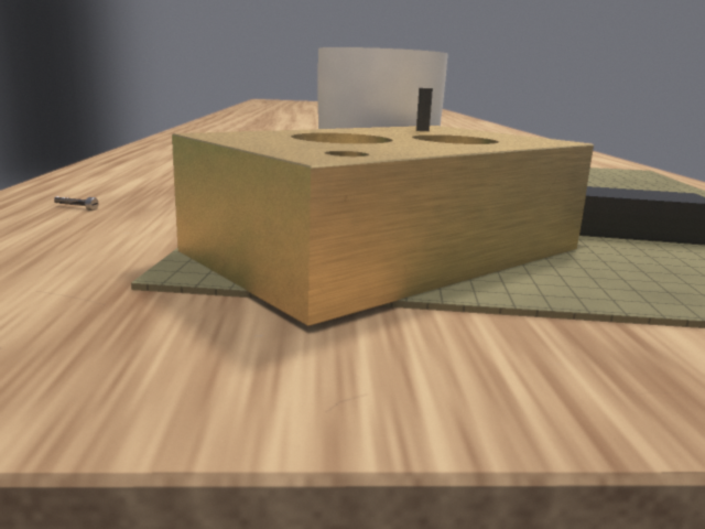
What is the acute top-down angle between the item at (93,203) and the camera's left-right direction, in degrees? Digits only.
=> 15
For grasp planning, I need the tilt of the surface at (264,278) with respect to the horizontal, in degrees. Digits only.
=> 90
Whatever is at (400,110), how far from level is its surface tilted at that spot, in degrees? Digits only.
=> 88
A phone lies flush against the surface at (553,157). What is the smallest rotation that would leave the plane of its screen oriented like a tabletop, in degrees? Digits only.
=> 90
